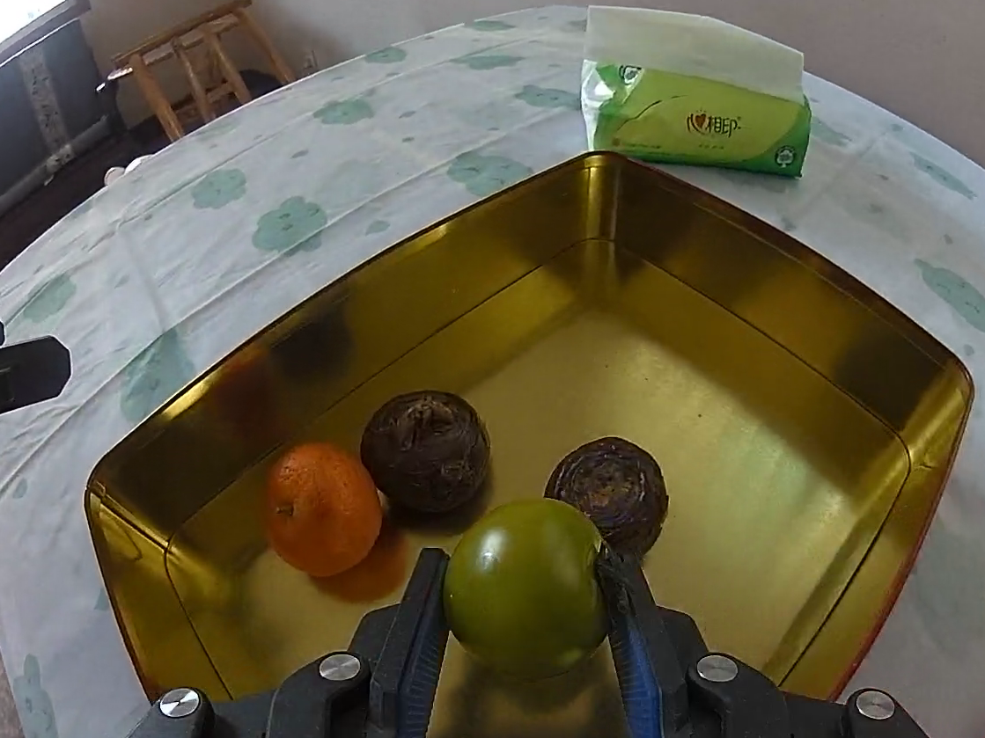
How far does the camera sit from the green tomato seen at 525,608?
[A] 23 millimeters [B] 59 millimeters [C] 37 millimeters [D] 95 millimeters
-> D
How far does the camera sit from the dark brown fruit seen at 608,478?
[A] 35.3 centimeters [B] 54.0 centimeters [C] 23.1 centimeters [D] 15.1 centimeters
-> D
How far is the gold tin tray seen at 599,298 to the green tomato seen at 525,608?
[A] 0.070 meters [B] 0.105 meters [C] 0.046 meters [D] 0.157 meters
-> D
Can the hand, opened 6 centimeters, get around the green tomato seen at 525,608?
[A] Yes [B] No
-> A
